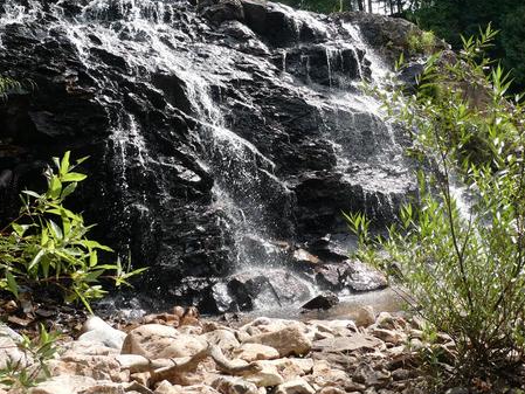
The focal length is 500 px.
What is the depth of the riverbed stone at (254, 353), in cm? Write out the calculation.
Edge pixels: (234, 354), (276, 350)
Real span ≈ 28.4 cm
Span in the image = √((276 − 234)² + (354 − 350)²) = 42 px
Depth = focal length × real span ÷ span in the image = 500 × 28.4 ÷ 42 = 338.1 cm
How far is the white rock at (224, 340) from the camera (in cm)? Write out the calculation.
Edge pixels: (211, 331), (238, 347)
Real span ≈ 24.2 cm
Span in the image = √((238 − 211)² + (347 − 331)²) = 31 px
Depth = focal length × real span ÷ span in the image = 500 × 24.2 ÷ 31 = 390.3 cm
